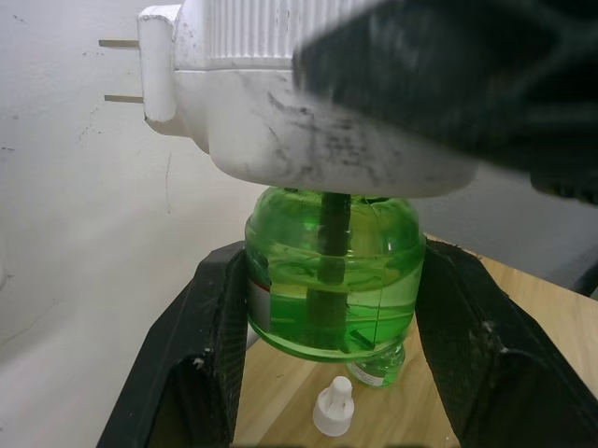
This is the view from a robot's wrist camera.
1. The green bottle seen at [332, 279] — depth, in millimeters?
Along the camera's viewing axis, the green bottle seen at [332, 279] is 72 mm out.
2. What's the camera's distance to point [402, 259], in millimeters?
The distance from the camera to point [402, 259] is 74 mm.
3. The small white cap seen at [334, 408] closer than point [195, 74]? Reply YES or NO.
NO
